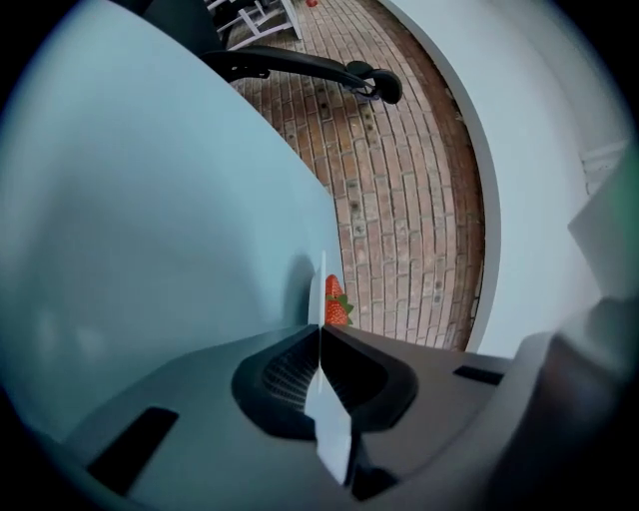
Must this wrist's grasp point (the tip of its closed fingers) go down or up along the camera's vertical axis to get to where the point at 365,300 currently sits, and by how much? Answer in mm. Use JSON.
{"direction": "down", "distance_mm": 168}

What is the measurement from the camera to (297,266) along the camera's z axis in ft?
0.590

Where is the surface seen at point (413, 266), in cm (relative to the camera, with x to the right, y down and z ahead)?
(40.2, 6.3, 58.4)

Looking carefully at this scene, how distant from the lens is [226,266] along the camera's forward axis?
7.9 centimetres

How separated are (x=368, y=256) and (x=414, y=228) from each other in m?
0.228

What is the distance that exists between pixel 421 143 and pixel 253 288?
2.575 ft

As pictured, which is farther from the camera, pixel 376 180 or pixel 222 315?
pixel 376 180

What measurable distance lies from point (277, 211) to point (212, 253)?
86mm

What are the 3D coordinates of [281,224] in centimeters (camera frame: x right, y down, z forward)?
(-4.0, -2.9, 15.1)

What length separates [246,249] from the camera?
0.097m

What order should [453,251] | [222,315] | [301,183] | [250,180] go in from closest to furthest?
[222,315], [250,180], [301,183], [453,251]

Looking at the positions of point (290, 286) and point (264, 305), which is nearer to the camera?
point (264, 305)

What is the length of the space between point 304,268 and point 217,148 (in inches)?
6.38

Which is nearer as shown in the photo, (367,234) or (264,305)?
(264,305)

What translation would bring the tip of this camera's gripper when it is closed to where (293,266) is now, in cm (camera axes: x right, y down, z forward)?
(-3.9, -3.7, 6.0)

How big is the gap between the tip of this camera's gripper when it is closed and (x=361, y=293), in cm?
58.3

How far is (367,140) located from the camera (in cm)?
52.7

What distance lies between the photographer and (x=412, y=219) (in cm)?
55.3

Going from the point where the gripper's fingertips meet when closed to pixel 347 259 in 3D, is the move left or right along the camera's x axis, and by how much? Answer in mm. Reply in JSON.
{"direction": "right", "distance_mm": 111}

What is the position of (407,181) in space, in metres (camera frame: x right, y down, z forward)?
(0.357, -0.290, 0.529)

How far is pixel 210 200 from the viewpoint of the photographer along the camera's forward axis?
0.070m

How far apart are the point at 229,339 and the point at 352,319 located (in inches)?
27.54

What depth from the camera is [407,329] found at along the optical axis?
0.637 meters

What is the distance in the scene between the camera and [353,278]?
64.2cm

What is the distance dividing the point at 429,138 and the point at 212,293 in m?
0.840

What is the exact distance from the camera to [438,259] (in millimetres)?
556

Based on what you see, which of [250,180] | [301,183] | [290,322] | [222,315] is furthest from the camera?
[301,183]
